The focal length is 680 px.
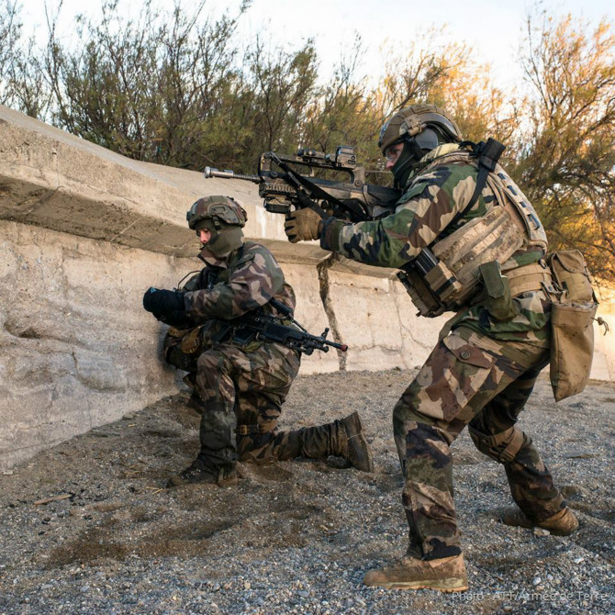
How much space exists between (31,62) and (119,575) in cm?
573

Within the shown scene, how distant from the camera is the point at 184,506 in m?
3.14

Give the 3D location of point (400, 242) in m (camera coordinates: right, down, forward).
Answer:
(0.34, -0.24, 2.48)

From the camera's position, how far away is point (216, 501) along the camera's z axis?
3246 mm

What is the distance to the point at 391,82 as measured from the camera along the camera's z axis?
8609mm

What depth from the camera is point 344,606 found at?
2107 mm

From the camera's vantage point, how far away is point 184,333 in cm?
457

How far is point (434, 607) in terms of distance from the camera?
6.93ft

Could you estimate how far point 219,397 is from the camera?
141 inches

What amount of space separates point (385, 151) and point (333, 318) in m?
3.73

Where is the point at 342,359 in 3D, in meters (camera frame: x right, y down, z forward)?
(0.35, 0.51, 6.63)

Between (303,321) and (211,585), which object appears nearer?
(211,585)

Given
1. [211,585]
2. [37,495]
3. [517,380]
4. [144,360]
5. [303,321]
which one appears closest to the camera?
[211,585]

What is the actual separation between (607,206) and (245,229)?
6401mm

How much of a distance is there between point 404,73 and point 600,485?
649 centimetres

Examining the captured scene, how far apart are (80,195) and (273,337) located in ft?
4.44

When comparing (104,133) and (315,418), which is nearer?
(315,418)

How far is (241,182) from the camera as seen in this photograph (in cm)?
704

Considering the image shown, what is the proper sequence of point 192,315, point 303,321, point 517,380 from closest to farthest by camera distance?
point 517,380 → point 192,315 → point 303,321

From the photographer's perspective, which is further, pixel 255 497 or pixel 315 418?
pixel 315 418

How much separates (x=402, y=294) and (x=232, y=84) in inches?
115

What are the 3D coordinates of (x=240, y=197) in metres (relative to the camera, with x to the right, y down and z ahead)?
(-0.58, -0.94, 5.81)

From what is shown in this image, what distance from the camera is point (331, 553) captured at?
101 inches
